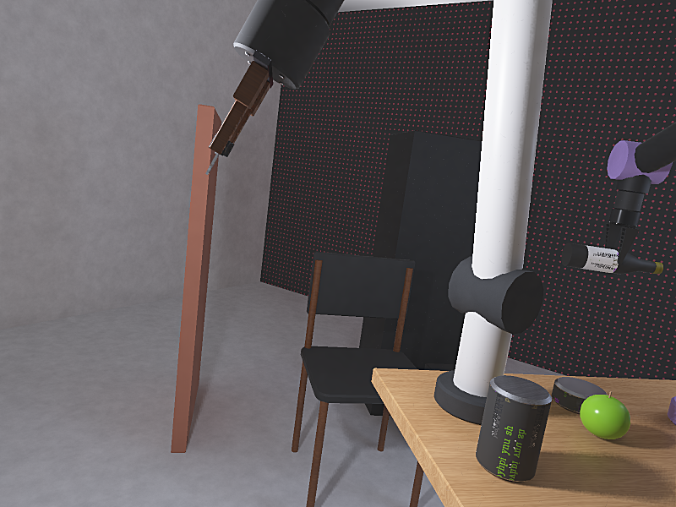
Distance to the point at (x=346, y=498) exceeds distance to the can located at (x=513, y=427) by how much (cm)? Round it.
114

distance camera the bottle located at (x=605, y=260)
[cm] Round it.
115

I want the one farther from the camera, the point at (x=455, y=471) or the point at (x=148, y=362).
point at (x=148, y=362)

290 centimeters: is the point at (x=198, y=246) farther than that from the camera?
Nope

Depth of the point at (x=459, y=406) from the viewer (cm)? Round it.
71

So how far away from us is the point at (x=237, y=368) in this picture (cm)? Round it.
264

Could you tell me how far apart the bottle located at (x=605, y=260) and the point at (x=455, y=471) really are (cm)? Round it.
81

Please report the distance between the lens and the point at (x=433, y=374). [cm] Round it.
87

